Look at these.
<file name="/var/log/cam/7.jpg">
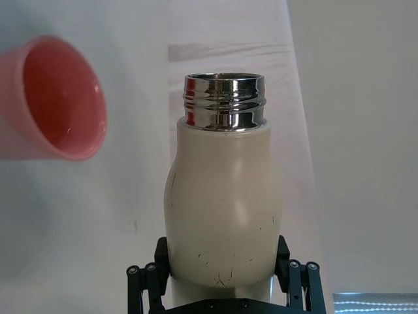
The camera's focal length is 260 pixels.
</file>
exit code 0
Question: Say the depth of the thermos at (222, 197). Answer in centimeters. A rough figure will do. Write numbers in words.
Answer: Twelve centimetres

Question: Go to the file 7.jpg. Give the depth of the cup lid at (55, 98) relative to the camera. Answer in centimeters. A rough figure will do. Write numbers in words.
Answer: Seventeen centimetres

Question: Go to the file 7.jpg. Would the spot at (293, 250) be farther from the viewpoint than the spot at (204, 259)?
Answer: Yes

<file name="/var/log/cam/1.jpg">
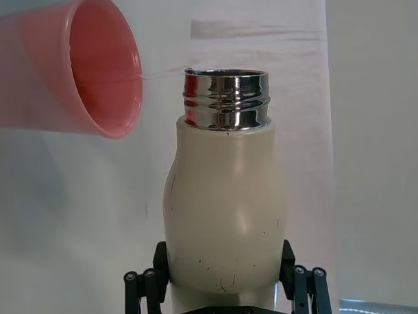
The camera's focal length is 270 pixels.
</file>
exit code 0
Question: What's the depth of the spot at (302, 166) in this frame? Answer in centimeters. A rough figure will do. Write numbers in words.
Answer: Fifty-six centimetres

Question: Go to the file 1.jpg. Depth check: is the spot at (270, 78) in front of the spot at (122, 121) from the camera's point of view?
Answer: No

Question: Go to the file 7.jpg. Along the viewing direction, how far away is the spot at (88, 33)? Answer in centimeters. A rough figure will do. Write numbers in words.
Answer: Thirty-one centimetres

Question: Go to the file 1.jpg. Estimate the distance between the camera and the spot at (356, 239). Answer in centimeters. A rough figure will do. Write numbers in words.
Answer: Seventy-two centimetres

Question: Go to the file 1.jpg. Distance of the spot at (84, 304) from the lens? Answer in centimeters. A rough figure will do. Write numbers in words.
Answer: Twenty-four centimetres

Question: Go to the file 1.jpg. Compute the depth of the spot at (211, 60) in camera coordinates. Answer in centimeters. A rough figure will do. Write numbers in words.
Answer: Sixty-five centimetres

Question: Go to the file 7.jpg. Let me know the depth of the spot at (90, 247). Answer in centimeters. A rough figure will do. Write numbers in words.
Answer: Twenty-seven centimetres

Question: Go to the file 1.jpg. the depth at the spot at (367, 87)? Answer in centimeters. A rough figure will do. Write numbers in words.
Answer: Seventy-two centimetres

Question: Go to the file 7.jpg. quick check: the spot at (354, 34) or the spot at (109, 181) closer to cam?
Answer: The spot at (109, 181)

